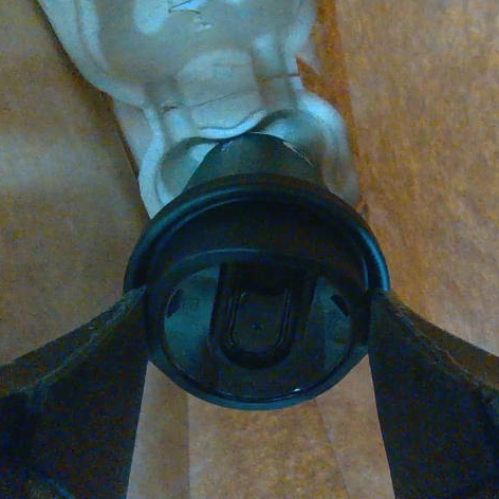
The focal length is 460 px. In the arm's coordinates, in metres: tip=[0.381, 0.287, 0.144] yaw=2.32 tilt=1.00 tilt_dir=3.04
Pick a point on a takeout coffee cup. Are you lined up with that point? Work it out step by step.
Takeout coffee cup: pixel (258, 302)
Going straight down, the gripper lands at: (259, 298)
Gap right in the image ≈ -0.013 m
Gap up in the image ≈ 0.005 m
Image right, in the arm's axes = (cos(yaw), sin(yaw)) = (cos(2.32), sin(2.32)) = (-0.681, 0.732)
Image up, in the arm's axes = (-sin(yaw), cos(yaw)) = (-0.732, -0.681)
Move = gap right · image right + gap up · image up = -0.013 · (-0.681, 0.732) + 0.005 · (-0.732, -0.681) = (0.005, -0.013) m
Target = tip + move = (0.381, 0.287) + (0.005, -0.013) = (0.386, 0.274) m
Distance to move = √(0.005² + (-0.013)²) = 0.014 m
Lined up (within 0.02 m)? 0.014 < 0.02, so yes
